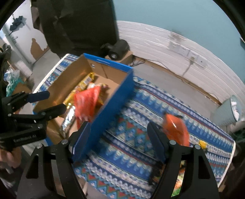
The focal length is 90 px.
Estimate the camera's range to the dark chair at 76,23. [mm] 421 mm.
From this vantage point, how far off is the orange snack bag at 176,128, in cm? 20.0 cm.
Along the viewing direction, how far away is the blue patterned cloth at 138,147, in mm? 249 mm.
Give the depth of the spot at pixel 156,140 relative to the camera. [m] 0.081 m.
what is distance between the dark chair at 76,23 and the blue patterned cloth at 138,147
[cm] 73.8 cm.
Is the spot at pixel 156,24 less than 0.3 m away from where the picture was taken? No.
